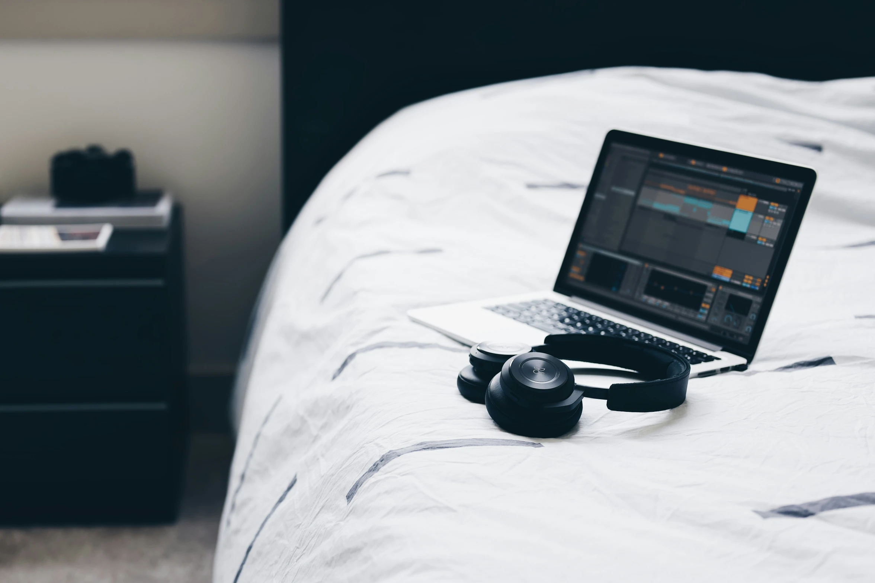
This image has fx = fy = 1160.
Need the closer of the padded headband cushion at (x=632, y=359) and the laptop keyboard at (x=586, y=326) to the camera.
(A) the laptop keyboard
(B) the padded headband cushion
(B) the padded headband cushion
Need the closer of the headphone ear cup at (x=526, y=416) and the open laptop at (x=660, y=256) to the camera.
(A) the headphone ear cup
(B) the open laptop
(A) the headphone ear cup
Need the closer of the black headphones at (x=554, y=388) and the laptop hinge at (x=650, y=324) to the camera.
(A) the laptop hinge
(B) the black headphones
(B) the black headphones
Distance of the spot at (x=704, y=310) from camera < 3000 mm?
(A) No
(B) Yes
(B) Yes
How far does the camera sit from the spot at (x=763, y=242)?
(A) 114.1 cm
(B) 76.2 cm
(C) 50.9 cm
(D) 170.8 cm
(A) 114.1 cm
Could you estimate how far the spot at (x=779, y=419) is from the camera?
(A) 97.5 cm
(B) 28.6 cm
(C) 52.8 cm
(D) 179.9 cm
(A) 97.5 cm
